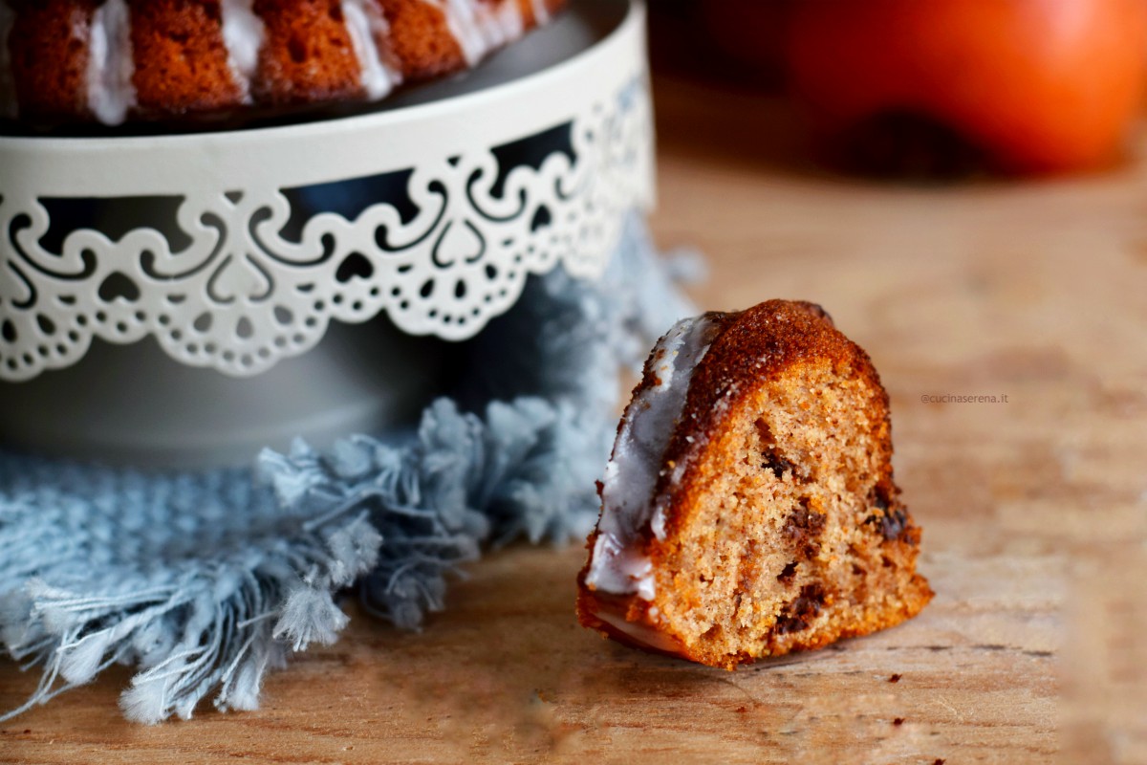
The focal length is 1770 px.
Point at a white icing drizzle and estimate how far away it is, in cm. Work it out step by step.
Position in the image: (643, 464)
Opposite edges: (609, 592), (687, 319)
Size in the image = sqrt((687 - 609)^2 + (592 - 319)^2) = 284 px
Physical size: about 6.1 cm
Distance from the camera = focal length * physical size / size in the image = 1770 * 6.1 / 284 = 38.0 cm
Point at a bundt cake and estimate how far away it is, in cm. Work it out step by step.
Position in the image: (750, 496)
Opposite edges: (705, 662), (805, 304)
Size in the image = sqrt((805 - 705)^2 + (662 - 304)^2) = 372 px
Physical size: about 8.1 cm
Distance from the camera = focal length * physical size / size in the image = 1770 * 8.1 / 372 = 38.5 cm
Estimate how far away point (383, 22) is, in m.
0.44
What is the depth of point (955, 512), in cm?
46.3
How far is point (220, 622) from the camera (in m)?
0.41
